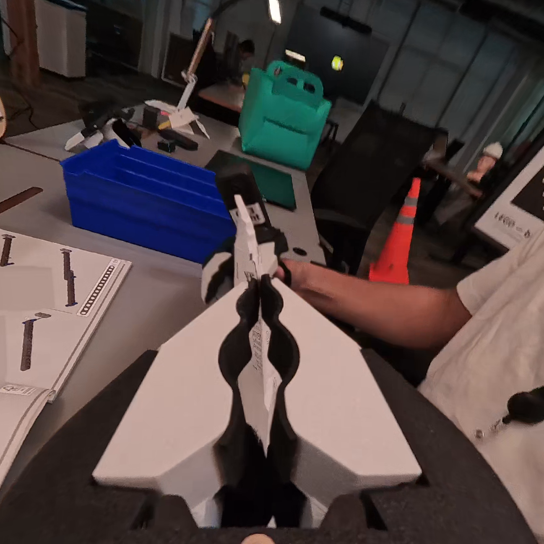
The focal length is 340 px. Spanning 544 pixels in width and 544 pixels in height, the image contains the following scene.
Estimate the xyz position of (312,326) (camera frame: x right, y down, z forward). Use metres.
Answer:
(0.013, 0.018, 0.106)

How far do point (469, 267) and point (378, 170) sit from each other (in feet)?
9.040

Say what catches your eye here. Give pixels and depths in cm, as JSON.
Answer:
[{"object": "grey table", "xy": [144, 311], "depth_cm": 45.5}, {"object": "flat white printed paper bag", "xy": [264, 377], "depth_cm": 16.1}, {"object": "blue bin", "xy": [144, 198], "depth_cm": 54.7}]

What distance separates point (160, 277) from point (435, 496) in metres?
0.523

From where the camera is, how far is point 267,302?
0.403 feet

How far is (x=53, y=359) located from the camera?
340 mm

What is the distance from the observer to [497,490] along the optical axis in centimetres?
5.8

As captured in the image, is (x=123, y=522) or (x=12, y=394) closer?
(x=123, y=522)

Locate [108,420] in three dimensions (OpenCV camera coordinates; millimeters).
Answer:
(-37, 33, 70)

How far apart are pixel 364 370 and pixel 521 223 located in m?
0.785

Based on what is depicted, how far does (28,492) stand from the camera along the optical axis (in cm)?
5.5

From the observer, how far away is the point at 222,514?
0.261 metres

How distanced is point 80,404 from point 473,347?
1.487 ft

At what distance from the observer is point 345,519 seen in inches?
2.03

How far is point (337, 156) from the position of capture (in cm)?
160.3

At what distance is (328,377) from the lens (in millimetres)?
84
